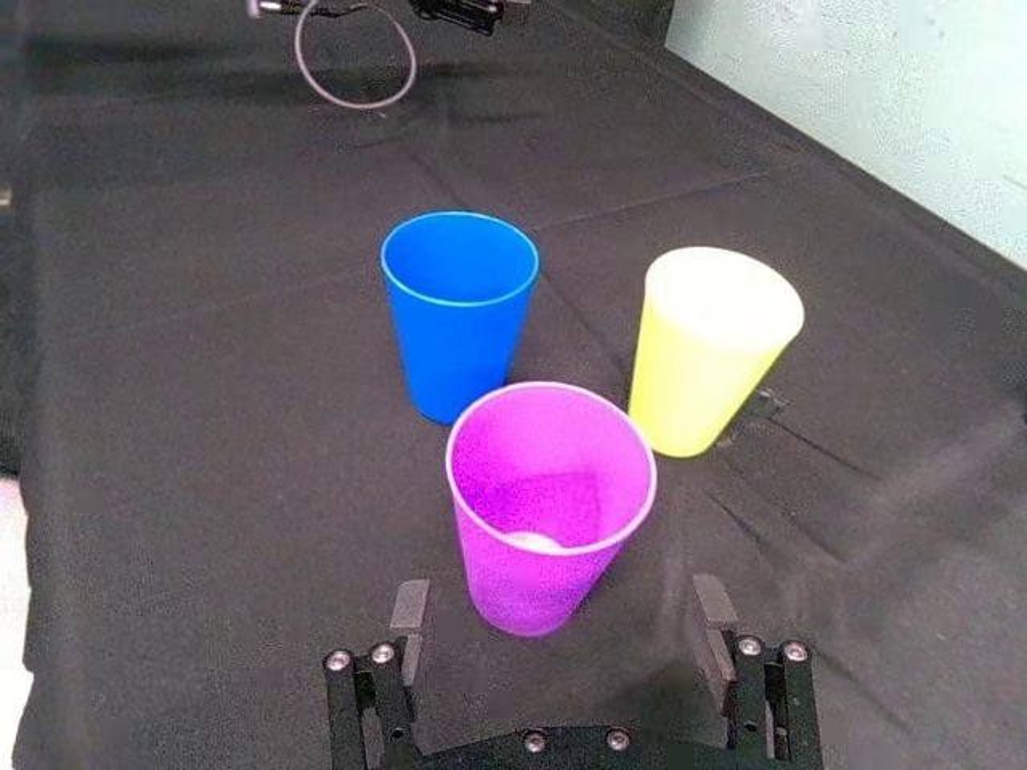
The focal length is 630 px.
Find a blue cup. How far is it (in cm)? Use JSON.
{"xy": [461, 268], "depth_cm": 29.2}
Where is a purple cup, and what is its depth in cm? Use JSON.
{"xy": [551, 469], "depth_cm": 23.8}
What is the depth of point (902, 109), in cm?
75.1
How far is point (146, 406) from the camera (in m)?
0.29
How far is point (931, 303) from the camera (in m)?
0.41
